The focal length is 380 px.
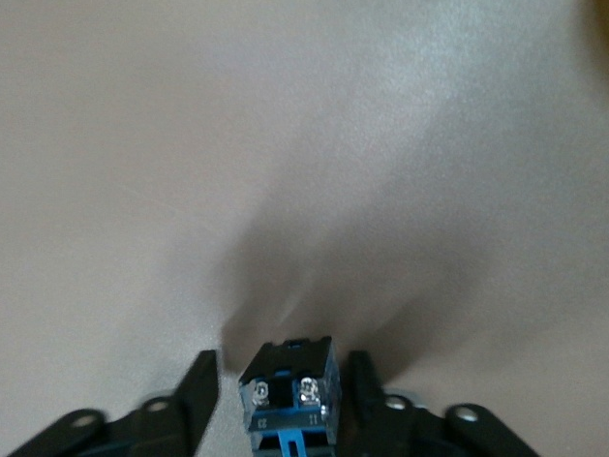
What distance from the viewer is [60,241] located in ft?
0.552

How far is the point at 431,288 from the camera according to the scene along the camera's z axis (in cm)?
14.2

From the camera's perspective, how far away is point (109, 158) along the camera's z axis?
0.160 m

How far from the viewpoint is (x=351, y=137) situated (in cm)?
14.2

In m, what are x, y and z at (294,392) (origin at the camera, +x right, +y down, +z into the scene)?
(-0.003, 0.054, 0.122)

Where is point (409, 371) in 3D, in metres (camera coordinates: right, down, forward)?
(0.041, 0.056, 0.146)

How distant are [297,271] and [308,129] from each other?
5.6 cm

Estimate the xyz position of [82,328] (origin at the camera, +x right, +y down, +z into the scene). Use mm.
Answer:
(-101, 46, 171)

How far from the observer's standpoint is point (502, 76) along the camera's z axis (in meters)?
0.130

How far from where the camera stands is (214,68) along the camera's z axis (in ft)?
0.487

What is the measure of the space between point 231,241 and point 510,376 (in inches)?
4.73

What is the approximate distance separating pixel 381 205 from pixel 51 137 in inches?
5.72

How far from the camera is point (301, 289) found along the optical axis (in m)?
0.151

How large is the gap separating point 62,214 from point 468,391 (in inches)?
7.34

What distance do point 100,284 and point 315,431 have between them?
11.3cm

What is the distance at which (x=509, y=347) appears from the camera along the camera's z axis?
139mm

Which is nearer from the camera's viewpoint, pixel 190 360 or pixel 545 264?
pixel 545 264

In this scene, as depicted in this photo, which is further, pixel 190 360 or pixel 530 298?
pixel 190 360

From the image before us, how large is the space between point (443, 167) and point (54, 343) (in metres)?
0.188

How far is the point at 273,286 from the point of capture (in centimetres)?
15.3

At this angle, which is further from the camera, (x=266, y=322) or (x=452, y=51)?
(x=266, y=322)
